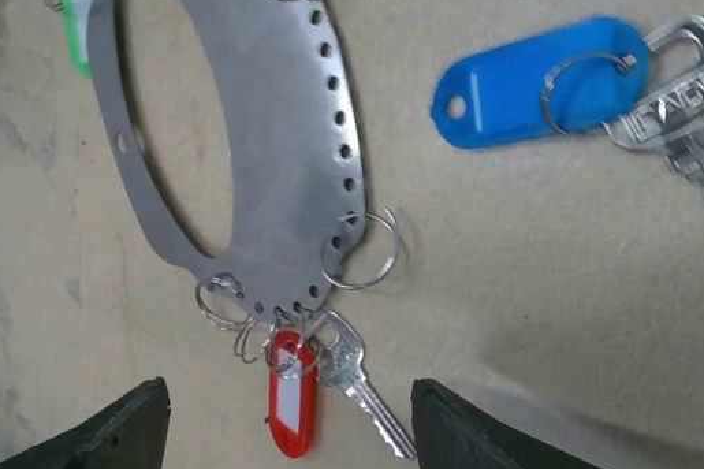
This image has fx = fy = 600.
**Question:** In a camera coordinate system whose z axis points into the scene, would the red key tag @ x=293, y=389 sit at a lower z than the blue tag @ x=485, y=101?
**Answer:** No.

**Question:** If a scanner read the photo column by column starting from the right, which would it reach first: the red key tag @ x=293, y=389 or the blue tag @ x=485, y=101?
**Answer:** The blue tag.

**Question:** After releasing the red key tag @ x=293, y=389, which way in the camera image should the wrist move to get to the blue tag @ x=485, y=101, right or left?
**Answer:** Right.

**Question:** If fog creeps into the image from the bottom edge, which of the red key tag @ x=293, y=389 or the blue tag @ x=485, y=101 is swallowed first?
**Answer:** The red key tag.

